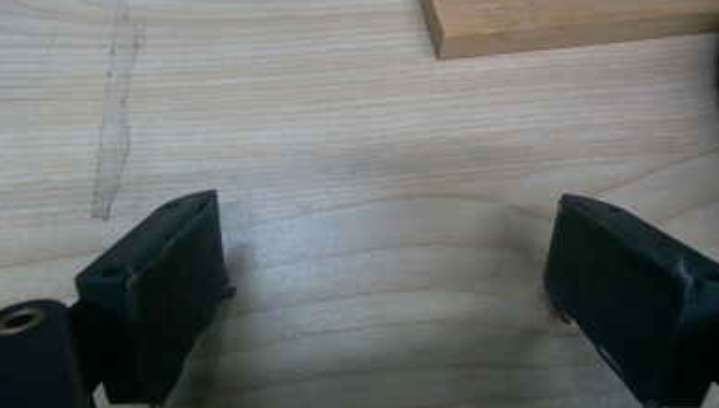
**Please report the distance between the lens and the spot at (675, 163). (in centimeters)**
11.9 cm.

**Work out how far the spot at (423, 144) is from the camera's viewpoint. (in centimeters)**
11.9 cm.

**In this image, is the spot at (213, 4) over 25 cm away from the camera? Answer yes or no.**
No.

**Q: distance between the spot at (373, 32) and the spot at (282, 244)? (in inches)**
3.2 in.

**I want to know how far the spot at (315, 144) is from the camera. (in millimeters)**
118 mm.

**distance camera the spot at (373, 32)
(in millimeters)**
139 mm.

